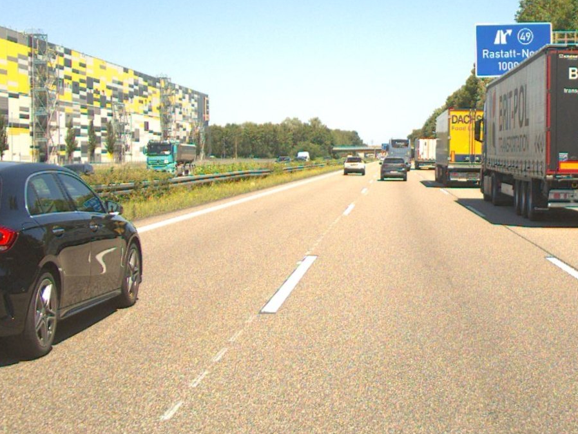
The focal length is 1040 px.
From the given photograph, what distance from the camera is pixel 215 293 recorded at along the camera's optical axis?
12.1 m

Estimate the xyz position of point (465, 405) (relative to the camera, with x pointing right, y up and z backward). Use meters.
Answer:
(1.10, -1.13, -6.51)

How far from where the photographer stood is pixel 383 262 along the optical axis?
15618 mm

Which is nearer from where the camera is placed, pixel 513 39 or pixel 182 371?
pixel 182 371

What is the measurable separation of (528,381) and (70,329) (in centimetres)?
380

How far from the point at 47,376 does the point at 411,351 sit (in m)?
2.79

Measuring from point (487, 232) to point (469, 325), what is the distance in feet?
40.0

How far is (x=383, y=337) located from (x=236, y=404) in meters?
2.66

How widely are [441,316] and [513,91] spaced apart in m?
20.1

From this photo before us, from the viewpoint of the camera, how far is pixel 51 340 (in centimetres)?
876

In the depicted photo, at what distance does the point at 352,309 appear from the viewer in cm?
1076

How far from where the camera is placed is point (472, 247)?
59.2 feet

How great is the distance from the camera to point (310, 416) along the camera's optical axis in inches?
251

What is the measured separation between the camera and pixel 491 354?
815cm

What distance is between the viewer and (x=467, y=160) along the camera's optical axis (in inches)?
2065

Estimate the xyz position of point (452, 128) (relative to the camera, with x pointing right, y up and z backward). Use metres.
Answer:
(8.30, 4.29, -52.53)

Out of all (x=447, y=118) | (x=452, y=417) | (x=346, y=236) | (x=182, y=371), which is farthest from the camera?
(x=447, y=118)

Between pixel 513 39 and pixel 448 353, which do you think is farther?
pixel 513 39

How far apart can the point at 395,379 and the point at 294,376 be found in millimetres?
712

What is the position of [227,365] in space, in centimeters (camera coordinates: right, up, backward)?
(-44, -104, -791)

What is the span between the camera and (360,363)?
7.99 meters

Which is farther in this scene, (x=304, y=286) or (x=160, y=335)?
(x=304, y=286)

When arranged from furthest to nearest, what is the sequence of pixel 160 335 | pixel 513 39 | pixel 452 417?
pixel 513 39 > pixel 160 335 > pixel 452 417
